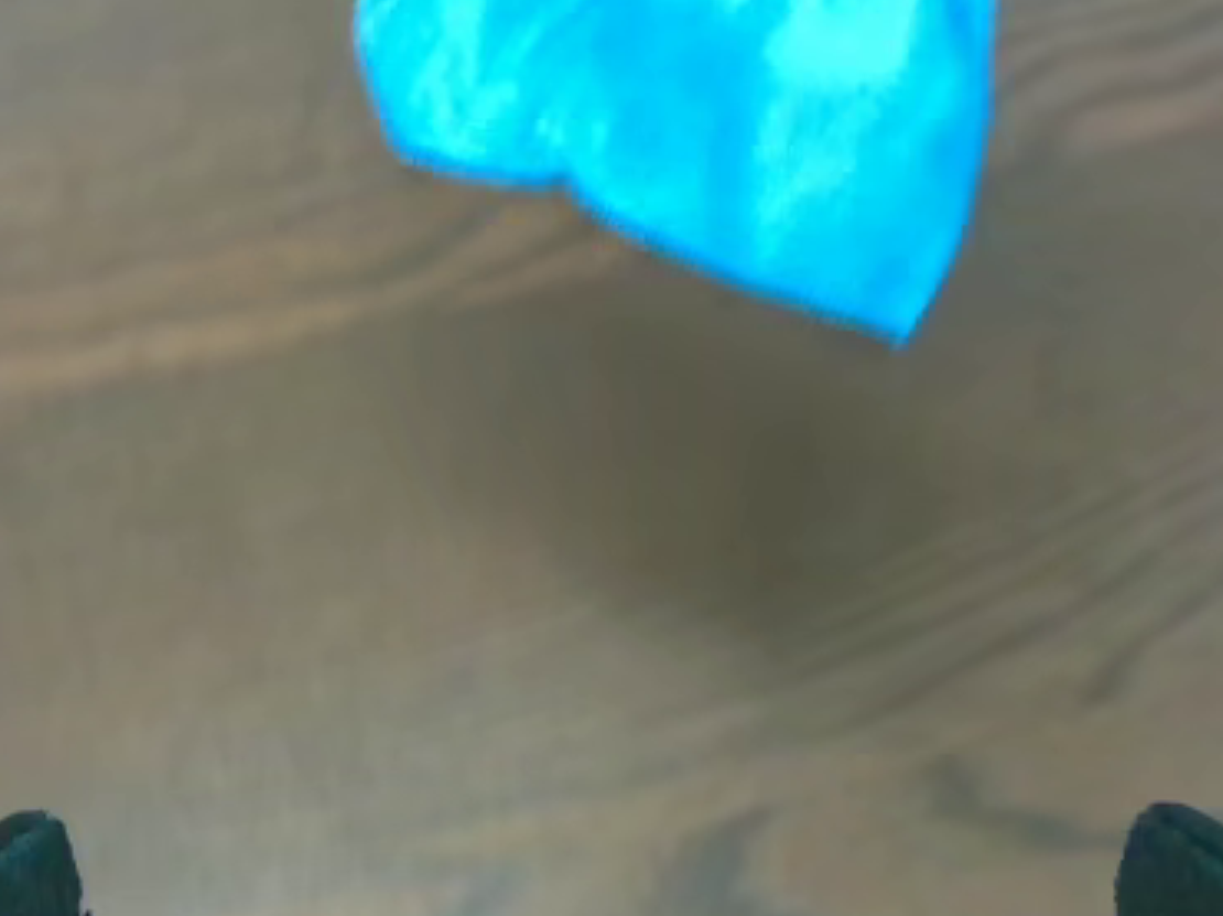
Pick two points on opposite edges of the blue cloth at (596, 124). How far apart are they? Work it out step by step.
Actual size ≈ 20.9 cm
Edge pixels: (385, 124), (986, 124)
Size in pixels = 986 - 385 = 601 px
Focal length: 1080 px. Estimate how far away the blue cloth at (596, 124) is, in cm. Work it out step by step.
Depth = focal length · actual size / size in pixels = 1080 · 20.9 / 601 = 37.6 cm
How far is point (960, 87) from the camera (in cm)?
36.8
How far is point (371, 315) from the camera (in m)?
0.356
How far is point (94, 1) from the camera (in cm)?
40.8
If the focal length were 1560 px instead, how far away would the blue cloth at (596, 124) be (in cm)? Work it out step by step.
Depth = focal length · actual size / size in pixels = 1560 · 20.9 / 601 = 54.2 cm
